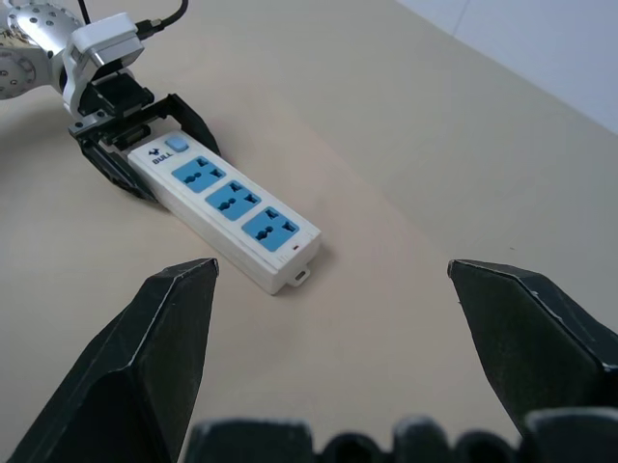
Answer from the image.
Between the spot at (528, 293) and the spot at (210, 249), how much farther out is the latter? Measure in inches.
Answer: 9.5 inches
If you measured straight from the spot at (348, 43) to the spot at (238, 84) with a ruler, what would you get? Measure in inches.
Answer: 8.6 inches
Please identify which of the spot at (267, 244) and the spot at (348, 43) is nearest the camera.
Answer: the spot at (267, 244)
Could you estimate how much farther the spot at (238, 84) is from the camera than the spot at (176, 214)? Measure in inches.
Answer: 5.6 inches
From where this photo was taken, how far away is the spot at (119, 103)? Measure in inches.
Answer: 12.3 inches
